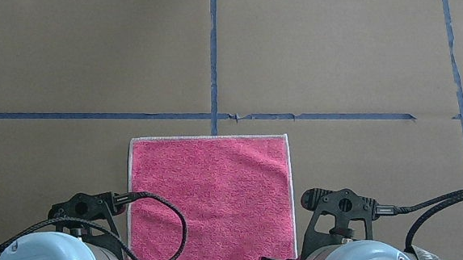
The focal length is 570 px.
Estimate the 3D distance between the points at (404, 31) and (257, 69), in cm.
26.1
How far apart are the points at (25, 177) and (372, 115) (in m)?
0.549
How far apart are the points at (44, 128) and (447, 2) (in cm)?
71.1
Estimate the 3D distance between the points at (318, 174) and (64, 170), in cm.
38.9
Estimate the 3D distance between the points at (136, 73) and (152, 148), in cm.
14.3
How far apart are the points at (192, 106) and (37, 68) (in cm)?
26.6
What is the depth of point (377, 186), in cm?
85.8
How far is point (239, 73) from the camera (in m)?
0.928
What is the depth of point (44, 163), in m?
0.866
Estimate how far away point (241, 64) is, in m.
0.934
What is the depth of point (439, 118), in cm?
89.7
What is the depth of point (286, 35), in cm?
95.0
